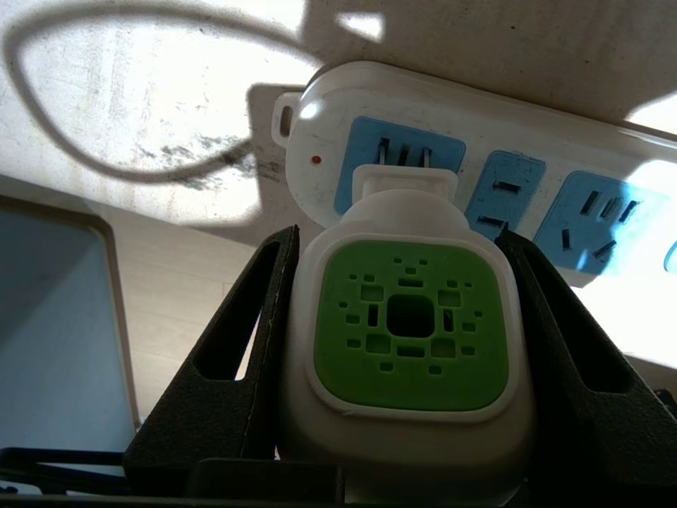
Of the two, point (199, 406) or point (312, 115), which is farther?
point (312, 115)

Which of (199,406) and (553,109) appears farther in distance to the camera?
(553,109)

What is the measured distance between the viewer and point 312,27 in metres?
0.166

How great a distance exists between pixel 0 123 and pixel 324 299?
176 mm

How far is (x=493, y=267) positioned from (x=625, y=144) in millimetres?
110

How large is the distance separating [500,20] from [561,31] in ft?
0.073

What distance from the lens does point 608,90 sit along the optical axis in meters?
0.167

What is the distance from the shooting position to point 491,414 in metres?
0.078

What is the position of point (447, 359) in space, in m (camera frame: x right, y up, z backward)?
(0.020, -0.019, -0.083)

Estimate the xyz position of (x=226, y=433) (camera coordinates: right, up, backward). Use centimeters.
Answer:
(-1.7, -2.8, -7.1)

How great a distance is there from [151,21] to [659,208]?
7.86 inches

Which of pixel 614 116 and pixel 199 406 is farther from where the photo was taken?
pixel 614 116

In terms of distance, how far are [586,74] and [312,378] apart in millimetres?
154

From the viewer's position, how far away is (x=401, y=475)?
2.95 inches

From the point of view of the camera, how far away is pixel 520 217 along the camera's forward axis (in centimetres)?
18.1

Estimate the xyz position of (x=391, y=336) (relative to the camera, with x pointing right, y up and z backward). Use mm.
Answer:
(10, -15, -85)

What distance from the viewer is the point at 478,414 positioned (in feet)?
0.256

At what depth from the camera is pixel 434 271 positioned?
0.307ft

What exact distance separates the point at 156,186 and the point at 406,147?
0.114 metres

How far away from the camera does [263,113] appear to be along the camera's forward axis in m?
0.186

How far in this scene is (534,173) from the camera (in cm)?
17.0
